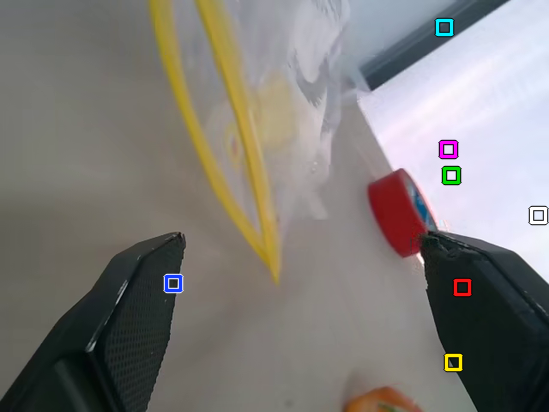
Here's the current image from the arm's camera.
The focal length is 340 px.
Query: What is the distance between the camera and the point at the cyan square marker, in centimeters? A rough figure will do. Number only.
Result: 75
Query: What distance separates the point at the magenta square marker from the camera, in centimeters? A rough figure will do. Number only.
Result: 76
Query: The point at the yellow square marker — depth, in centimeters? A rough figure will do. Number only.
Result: 8
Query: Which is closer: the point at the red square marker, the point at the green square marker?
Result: point at the red square marker
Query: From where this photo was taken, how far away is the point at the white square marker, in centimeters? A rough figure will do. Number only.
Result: 68
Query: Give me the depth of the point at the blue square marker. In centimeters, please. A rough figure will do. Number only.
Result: 9
